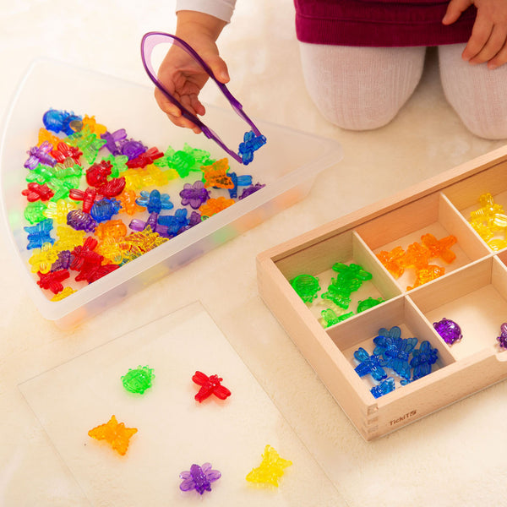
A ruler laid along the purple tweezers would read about 135 mm.
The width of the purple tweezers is 42 mm.
